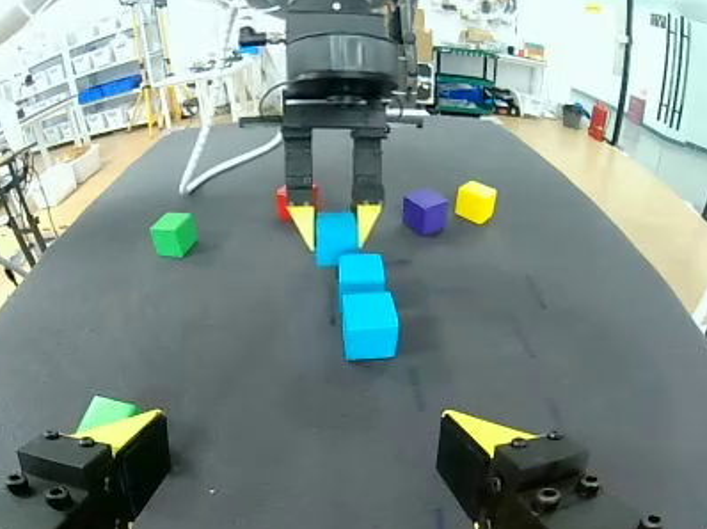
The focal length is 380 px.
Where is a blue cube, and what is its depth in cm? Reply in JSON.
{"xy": [370, 323], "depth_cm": 21.1}
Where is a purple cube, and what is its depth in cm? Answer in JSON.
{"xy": [425, 208], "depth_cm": 31.7}
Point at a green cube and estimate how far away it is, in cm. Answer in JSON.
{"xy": [173, 235], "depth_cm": 31.3}
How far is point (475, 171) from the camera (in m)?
0.451
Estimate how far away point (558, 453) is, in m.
0.061
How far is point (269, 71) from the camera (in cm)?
356.4
